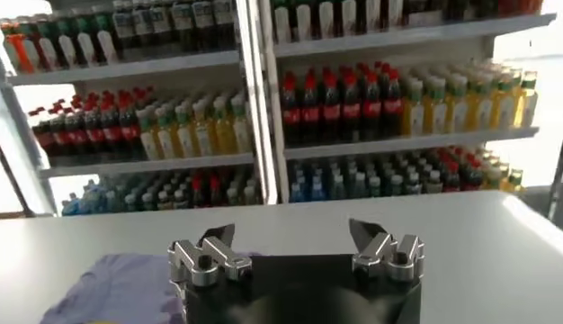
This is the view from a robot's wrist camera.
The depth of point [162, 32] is 0.759 metres.
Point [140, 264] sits 0.457 metres from the camera.
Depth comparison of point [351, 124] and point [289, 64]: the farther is point [289, 64].
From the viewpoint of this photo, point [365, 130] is 0.795 metres away.
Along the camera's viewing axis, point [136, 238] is 0.531 metres out.
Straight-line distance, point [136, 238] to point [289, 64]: 0.648 metres.
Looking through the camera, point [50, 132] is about 0.835 metres away.
